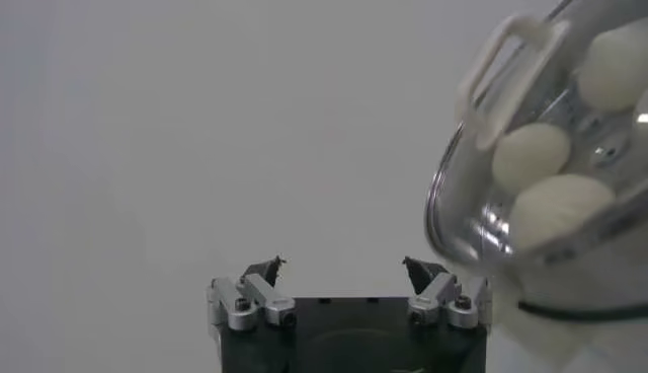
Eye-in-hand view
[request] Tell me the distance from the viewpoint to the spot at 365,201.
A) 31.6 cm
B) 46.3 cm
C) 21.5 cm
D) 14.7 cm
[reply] B
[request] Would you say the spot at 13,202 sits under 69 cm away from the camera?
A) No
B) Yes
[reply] B
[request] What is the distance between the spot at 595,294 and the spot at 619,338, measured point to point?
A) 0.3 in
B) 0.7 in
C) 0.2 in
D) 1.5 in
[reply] D
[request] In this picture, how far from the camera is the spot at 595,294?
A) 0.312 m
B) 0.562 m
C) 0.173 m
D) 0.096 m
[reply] C
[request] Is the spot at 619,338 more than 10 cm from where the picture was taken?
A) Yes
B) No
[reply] A
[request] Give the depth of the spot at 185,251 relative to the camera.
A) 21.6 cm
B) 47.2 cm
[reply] B
